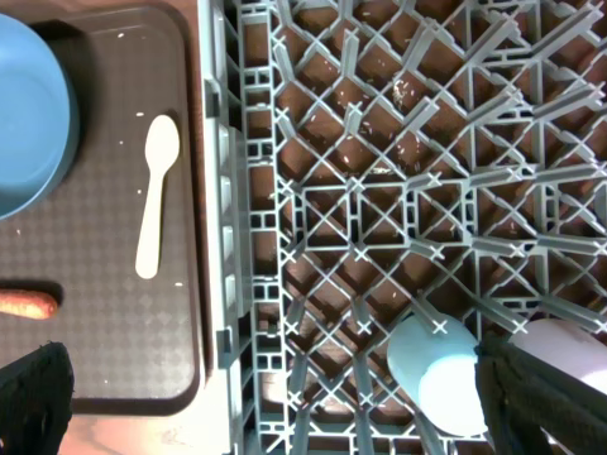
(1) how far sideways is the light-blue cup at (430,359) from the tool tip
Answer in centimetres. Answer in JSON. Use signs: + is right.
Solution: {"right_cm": 11.5}
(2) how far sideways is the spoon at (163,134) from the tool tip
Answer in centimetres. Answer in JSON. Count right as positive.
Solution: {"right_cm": -10.2}
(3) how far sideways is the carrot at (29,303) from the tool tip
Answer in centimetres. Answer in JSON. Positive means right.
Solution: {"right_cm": -24.1}
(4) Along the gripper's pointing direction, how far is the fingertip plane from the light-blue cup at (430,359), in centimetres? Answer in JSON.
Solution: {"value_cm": 15.1}
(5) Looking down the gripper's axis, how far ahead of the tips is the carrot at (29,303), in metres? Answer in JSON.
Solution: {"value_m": 0.270}
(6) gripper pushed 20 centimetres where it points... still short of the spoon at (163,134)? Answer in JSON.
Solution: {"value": true}
